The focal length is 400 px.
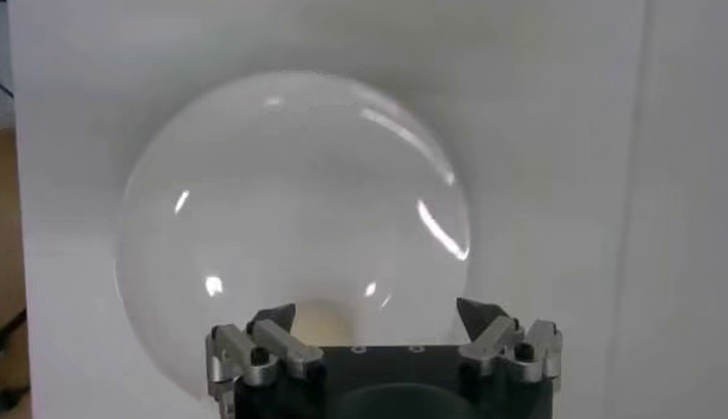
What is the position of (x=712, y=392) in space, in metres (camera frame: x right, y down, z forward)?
(0.433, 0.227, 0.494)

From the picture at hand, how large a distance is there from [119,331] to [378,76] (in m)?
0.330

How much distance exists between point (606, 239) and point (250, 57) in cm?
41.4

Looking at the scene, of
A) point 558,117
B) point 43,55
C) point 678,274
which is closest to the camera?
point 43,55

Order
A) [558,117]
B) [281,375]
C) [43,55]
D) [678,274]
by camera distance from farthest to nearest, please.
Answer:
1. [678,274]
2. [558,117]
3. [43,55]
4. [281,375]

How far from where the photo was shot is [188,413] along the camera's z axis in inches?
14.59

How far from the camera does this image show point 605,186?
436mm

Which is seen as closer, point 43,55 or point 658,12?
point 43,55

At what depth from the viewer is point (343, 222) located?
379 mm

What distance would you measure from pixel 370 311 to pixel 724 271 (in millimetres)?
435

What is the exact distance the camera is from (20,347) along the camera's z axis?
3.272ft

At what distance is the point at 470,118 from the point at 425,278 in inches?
6.44

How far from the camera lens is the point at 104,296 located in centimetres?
34.6

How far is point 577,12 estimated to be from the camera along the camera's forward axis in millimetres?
410

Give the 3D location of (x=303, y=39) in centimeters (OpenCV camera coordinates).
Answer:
(-5.4, -15.2, 36.0)

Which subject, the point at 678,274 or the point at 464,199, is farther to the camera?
the point at 678,274

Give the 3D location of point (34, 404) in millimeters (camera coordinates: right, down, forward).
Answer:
(-290, 172, 344)

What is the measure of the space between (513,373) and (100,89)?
1.206ft

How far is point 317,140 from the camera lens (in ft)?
1.182

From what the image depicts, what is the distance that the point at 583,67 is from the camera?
1.367 feet

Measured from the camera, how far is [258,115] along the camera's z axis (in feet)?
1.122

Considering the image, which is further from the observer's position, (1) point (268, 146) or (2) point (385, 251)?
(2) point (385, 251)

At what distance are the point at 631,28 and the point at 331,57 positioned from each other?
12.57 inches
